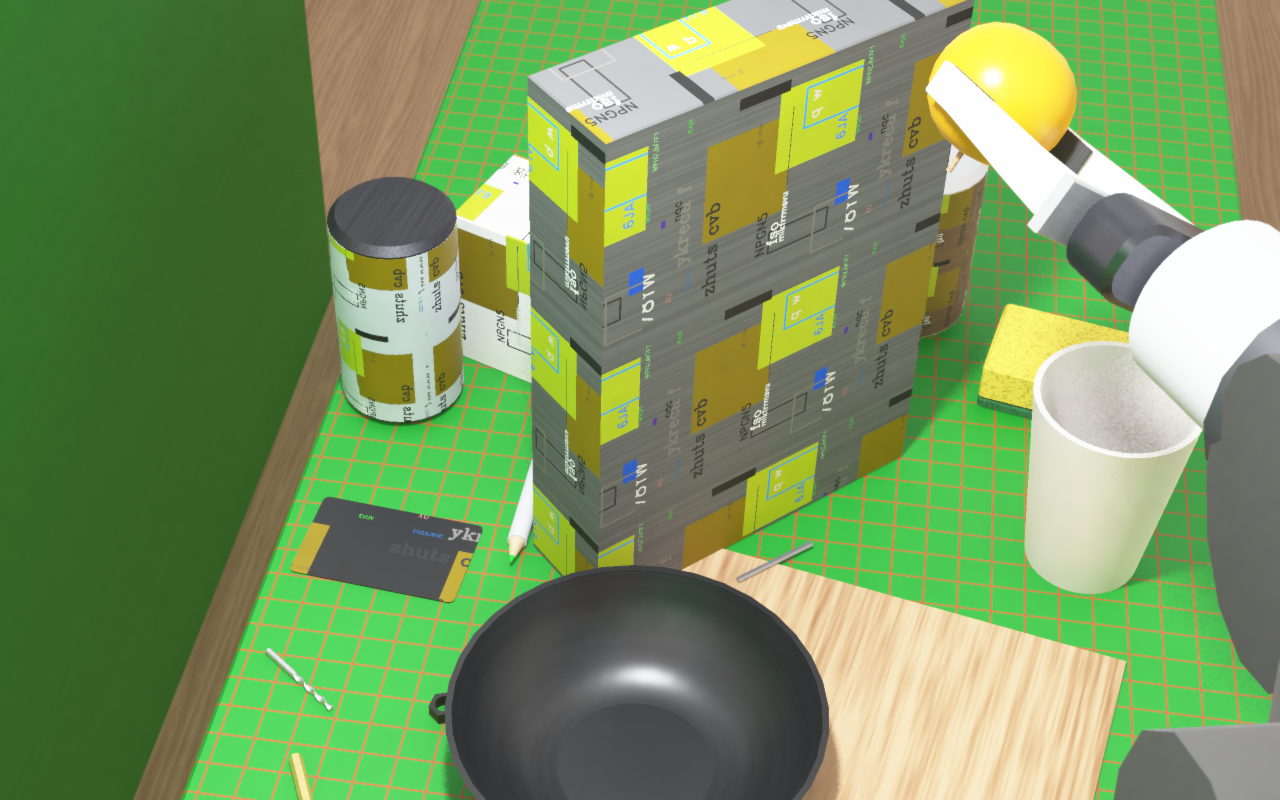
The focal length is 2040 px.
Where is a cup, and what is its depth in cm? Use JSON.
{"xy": [1091, 486], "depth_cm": 96.4}
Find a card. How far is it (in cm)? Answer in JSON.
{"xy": [387, 549], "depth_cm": 103.4}
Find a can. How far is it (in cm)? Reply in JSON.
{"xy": [397, 298], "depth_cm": 103.8}
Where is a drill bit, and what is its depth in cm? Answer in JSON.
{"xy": [296, 677], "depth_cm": 97.0}
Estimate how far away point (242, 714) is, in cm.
95.6
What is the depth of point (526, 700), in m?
0.948
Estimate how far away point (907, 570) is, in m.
1.034
